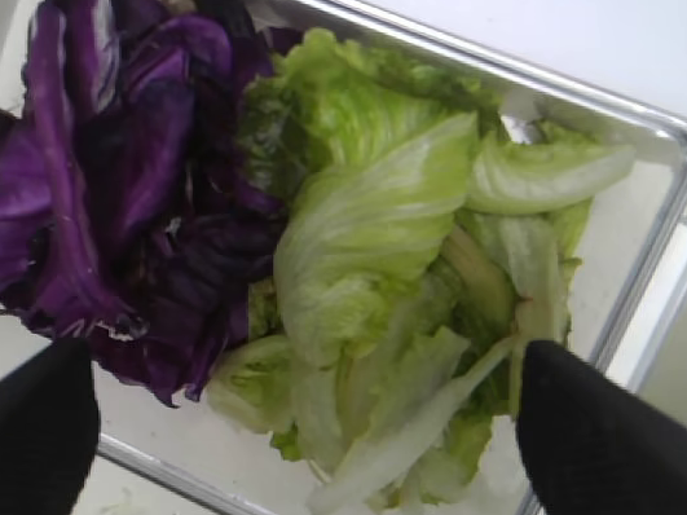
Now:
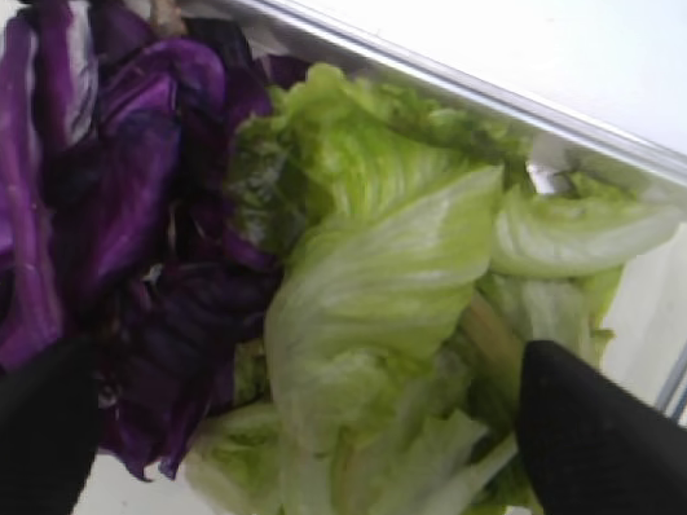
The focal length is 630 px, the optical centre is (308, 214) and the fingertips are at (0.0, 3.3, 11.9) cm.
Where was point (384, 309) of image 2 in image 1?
[376, 239]
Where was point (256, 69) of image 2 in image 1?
[259, 39]
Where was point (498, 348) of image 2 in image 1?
[478, 274]
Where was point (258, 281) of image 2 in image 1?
[266, 227]
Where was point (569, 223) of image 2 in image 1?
[539, 164]
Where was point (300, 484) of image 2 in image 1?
[309, 396]
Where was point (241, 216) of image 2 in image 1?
[249, 167]
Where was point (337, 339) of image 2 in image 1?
[336, 267]
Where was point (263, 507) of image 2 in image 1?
[277, 423]
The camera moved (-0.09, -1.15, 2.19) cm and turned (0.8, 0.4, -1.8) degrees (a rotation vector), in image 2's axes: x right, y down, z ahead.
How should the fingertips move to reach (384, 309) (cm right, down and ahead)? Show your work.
Same point in image 1: (376, 239)
Lens distortion: small
Without the rotation = (376, 239) rotated by (-0.8, -0.4, 1.8) degrees = (371, 250)
Shift in y = 250 - 309 = -59 px
Pixels from centre = 250 - 214 = 36 px
Depth = (focal length * move down - pixels from centre * move ahead) / shift = (630 * (-1.15) - 36 * 2.19) / (-59) = (-724.5 - 78.84) / (-59) = -803.34 / (-59) = 13.6 cm
Right of the camera = (x - centre x) * depth / focal length = (384 - 308) * 13.6 / 630 = 1.6 cm
Down from the camera = (y - centre y) * depth / focal length = (309 - 214) * 13.6 / 630 = 2.1 cm
Offset = (right, down, depth) - fingertips = (1.6, 2.1, 13.6) - (0.0, 3.3, 11.9) = (1.6, -1.2, 1.7) cm
Between the fingers? no
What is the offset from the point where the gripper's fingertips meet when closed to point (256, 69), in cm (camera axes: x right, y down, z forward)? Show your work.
Same point in image 1: (259, 39)
Lens distortion: small
Without the rotation = (259, 39) rotated by (-0.8, -0.4, 1.8) degrees = (260, 47)
Shift in y = 47 - 69 = -22 px
Pixels from centre = 47 - 214 = -167 px
Depth = (focal length * move down - pixels from centre * move ahead) / shift = (630 * (-1.15) - (-167) * 2.19) / (-22) = (-724.5 - (-365.73)) / (-22) = -358.77 / (-22) = 16.3 cm
Right of the camera = (x - centre x) * depth / focal length = (256 - 308) * 16.3 / 630 = -1.3 cm
Down from the camera = (y - centre y) * depth / focal length = (69 - 214) * 16.3 / 630 = -3.8 cm
Offset = (right, down, depth) - fingertips = (-1.3, -3.8, 16.3) - (0.0, 3.3, 11.9) = (-1.3, -7.1, 4.4) cm
Between the fingers? no
